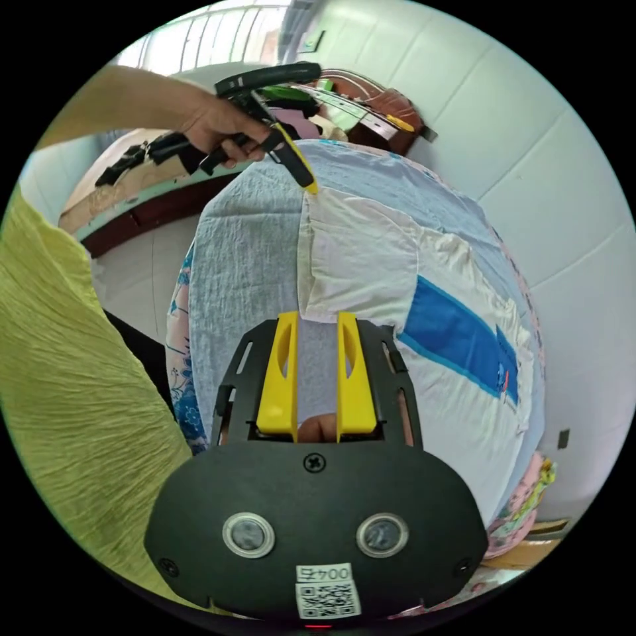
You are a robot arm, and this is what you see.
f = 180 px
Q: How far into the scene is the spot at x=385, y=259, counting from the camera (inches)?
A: 9.9 inches
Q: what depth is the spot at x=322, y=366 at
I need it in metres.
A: 0.180 metres
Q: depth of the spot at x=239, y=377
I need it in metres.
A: 0.075 metres
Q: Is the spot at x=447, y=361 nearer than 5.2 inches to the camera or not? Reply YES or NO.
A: NO
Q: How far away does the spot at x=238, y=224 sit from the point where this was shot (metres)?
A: 0.209 metres
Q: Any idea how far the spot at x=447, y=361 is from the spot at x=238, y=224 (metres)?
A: 0.345 metres
